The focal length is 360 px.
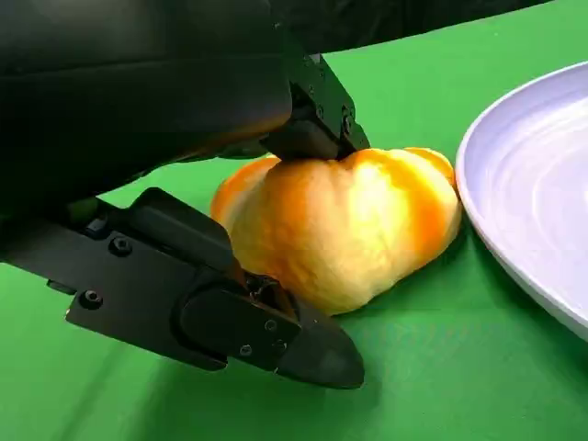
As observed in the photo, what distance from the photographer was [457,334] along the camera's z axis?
0.12m

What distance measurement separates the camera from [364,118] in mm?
267

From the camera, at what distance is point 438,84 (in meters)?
0.28

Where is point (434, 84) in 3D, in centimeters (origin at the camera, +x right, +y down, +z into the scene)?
(10.5, -10.7, 28.0)

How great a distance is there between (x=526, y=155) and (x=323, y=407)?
0.14 meters

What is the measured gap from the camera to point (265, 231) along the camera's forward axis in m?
0.13

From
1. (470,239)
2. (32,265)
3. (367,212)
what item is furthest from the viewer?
(470,239)

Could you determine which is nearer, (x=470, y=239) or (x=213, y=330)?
(x=213, y=330)

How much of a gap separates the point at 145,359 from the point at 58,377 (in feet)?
0.13

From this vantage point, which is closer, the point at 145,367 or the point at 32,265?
the point at 32,265

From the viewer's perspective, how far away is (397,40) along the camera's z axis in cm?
40.1

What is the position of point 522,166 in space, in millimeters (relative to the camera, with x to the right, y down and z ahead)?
(103, -25, 165)

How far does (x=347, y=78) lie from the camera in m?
0.34

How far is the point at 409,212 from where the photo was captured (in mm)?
124

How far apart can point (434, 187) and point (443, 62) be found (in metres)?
0.24

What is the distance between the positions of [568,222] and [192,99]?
143 millimetres

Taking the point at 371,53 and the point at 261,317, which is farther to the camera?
the point at 371,53

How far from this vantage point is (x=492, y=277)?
0.429ft

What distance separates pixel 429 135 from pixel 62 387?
22.7cm

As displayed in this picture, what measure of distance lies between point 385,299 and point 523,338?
0.04 metres

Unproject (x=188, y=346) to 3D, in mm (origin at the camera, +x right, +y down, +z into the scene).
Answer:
(-26, 30, 86)

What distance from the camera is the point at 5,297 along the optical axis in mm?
211

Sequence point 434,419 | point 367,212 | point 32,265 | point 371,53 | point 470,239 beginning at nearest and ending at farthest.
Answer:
1. point 32,265
2. point 434,419
3. point 367,212
4. point 470,239
5. point 371,53
